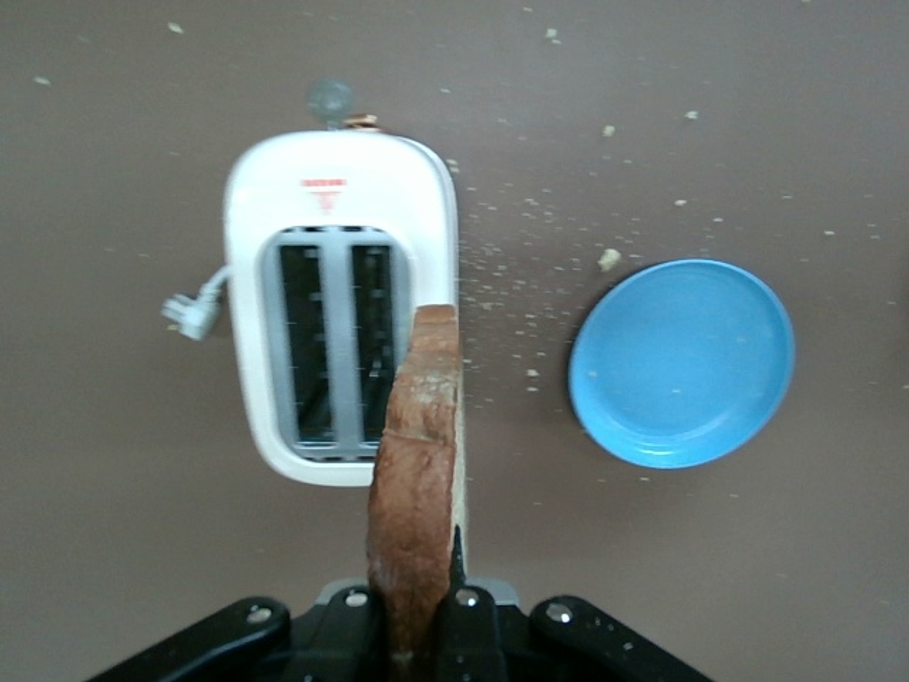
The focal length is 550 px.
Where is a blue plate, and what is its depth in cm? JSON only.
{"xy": [681, 363], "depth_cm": 50.4}
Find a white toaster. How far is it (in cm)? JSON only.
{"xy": [270, 213], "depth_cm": 30.3}
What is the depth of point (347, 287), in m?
0.32
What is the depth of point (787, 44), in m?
0.43
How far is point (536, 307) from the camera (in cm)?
49.1
